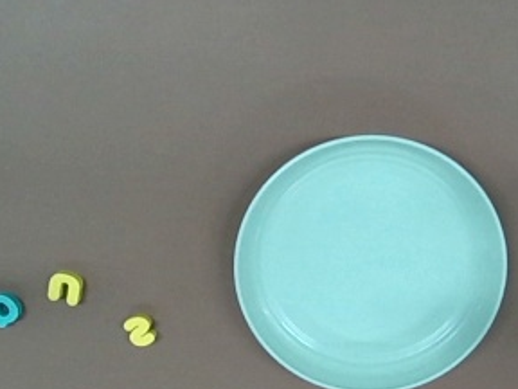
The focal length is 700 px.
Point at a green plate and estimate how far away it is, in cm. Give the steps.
Pixel: (371, 262)
Opposite edges: (234, 265), (508, 265)
Size in pixels = 508 - 234 = 274 px
Real size ≈ 19.8 cm
Distance = focal length · real size / size in pixels = 700 · 19.8 / 274 = 50.6 cm
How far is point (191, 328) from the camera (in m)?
0.547
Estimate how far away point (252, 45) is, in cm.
47.9
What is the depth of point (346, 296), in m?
0.536
